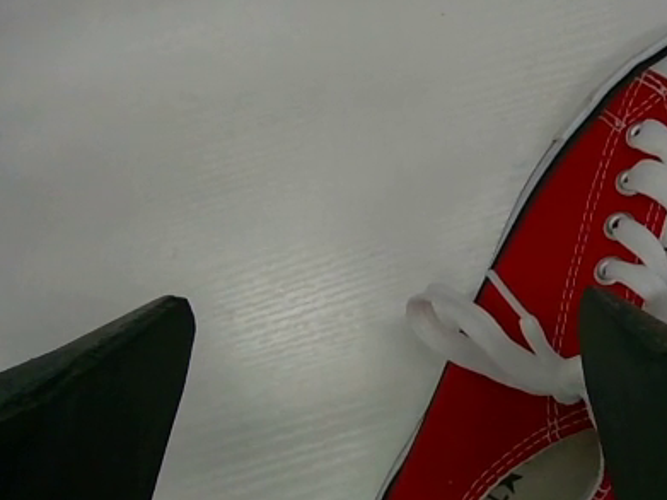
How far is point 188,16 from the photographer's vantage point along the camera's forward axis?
0.296 metres

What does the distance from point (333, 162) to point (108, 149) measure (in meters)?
0.099

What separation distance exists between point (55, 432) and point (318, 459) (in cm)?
17.6

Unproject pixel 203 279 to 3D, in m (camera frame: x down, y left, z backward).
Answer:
(0.012, 0.052, -0.280)

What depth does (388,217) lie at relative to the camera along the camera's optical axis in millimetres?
266

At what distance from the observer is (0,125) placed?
1.018 ft

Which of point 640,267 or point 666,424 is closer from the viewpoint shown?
point 666,424

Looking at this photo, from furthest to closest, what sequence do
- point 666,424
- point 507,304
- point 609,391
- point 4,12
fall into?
point 4,12 → point 507,304 → point 609,391 → point 666,424

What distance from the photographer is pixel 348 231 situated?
269 mm

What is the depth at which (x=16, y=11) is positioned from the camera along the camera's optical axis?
31.5cm

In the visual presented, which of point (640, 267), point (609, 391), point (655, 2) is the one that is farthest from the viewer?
point (655, 2)

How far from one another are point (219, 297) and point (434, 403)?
10.1cm

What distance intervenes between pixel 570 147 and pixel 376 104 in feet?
0.273

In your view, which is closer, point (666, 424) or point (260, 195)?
point (666, 424)

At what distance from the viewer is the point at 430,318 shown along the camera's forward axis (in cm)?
22.5

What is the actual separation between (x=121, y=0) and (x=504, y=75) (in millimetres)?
172

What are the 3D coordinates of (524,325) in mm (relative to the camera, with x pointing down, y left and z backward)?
(21, -53, -184)

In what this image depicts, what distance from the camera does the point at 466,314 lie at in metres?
0.199

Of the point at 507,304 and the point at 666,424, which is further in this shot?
the point at 507,304

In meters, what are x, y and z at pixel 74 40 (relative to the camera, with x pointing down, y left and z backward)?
(-0.093, 0.114, -0.307)

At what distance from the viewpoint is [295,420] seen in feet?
0.870

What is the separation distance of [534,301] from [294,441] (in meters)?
0.112

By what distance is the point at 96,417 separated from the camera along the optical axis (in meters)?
0.110
